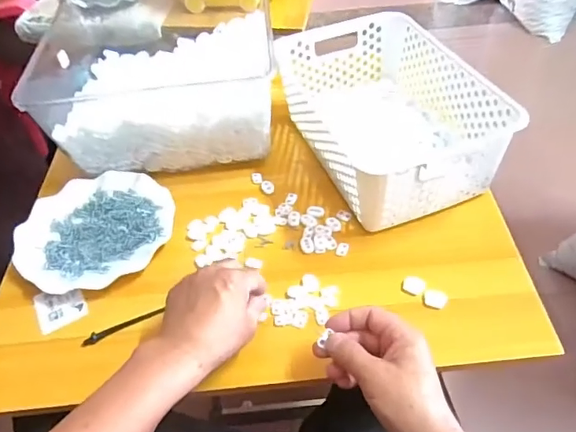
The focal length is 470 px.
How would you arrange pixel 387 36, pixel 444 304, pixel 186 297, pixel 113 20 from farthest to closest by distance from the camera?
pixel 113 20
pixel 387 36
pixel 444 304
pixel 186 297

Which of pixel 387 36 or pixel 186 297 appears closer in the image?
pixel 186 297

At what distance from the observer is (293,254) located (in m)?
0.551

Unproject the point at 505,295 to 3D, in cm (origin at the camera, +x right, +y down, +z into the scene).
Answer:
(22.6, 8.2, 47.5)

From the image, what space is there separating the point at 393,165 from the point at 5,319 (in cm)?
44.7

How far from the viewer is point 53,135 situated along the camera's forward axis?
613 mm

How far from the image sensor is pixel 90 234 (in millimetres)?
589

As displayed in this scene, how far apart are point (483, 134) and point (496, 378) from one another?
0.765 metres

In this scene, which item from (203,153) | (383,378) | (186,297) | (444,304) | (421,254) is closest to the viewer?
(383,378)

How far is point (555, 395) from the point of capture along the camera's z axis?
0.963 metres

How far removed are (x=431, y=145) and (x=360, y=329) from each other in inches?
12.32

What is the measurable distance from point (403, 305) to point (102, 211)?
1.276ft

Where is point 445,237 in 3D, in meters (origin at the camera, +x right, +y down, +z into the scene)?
(0.184, 0.025, 0.541)

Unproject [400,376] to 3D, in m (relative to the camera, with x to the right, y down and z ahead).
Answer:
(0.088, 0.125, 0.356)

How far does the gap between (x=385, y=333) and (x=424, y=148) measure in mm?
314

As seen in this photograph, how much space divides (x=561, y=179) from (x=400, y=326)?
1838mm

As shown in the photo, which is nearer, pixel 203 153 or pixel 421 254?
pixel 421 254

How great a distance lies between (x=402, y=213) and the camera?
21.39 inches

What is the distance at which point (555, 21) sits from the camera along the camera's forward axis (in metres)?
1.729

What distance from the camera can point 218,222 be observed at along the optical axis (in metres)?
0.597

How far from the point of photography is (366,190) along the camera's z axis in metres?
0.510

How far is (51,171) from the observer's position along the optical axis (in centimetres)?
69.3

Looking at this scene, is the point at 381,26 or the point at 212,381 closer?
the point at 212,381
